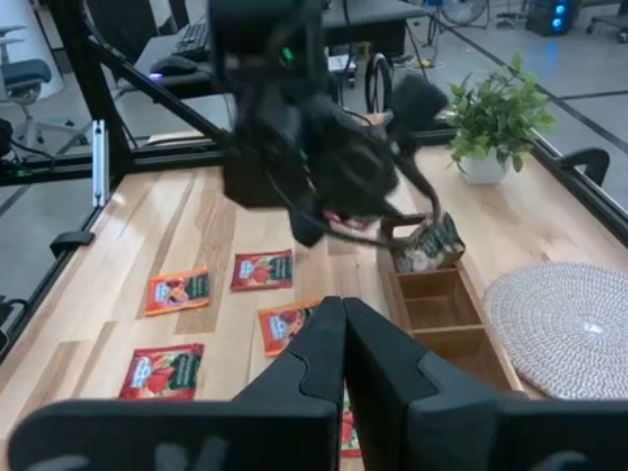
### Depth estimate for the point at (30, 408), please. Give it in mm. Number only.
392

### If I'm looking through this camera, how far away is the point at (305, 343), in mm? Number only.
77

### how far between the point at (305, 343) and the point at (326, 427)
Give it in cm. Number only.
4.2

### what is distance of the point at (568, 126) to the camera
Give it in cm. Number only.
274.4

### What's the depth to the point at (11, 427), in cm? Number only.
37.8

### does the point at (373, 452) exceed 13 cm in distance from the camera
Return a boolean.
False

